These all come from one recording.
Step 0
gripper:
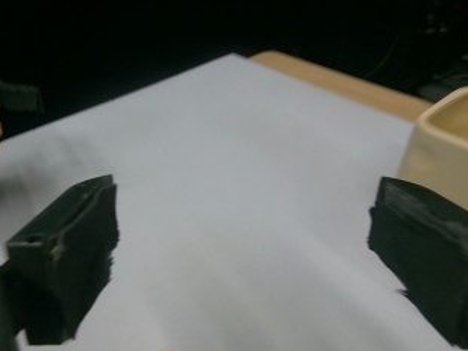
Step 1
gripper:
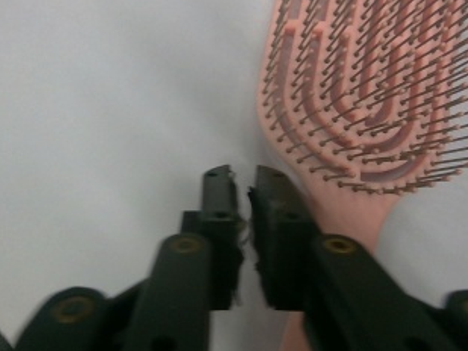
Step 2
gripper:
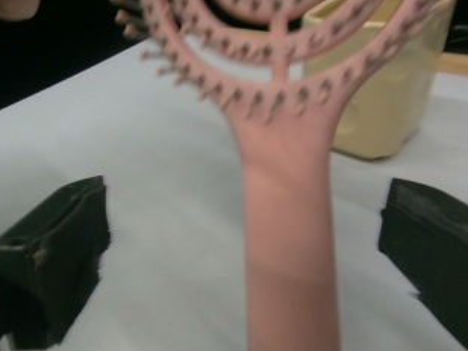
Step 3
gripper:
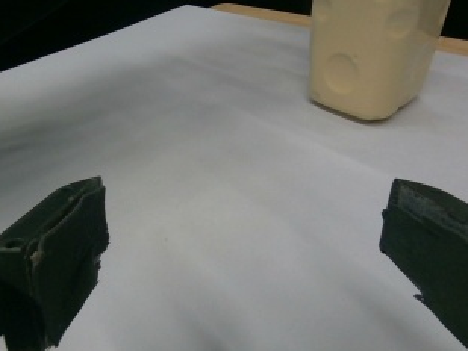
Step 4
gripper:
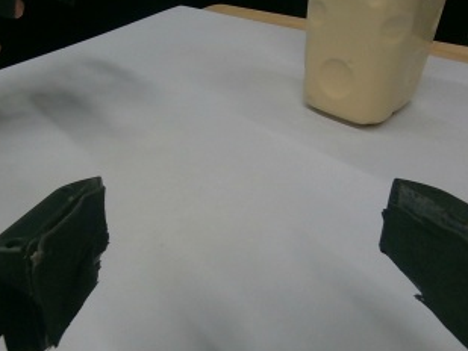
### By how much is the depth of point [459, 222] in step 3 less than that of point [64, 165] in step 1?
5.3 cm

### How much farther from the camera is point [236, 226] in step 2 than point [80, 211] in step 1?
12.2 cm

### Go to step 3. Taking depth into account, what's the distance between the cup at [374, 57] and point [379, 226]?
12.5 cm

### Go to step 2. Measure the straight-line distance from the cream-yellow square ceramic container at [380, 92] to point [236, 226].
13.5 cm

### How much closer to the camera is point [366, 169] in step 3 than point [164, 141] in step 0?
16.0 cm

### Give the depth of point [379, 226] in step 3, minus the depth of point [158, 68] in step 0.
-58.8 cm

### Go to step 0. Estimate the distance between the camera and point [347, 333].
23.0 cm

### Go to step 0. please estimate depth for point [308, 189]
33.6 cm

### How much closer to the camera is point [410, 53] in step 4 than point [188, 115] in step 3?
7.1 cm

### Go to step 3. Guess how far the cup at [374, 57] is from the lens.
24.9 cm

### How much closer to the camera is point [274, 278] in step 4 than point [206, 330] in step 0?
4.0 cm

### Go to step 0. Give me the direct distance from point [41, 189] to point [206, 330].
25.1 cm

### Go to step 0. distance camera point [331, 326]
23.3 cm

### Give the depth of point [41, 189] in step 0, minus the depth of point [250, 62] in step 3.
-5.4 cm

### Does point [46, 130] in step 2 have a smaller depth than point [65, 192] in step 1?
no

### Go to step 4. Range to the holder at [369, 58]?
24.9 cm

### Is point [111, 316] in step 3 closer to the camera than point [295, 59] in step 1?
no

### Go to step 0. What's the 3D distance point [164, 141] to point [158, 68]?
45.7 cm

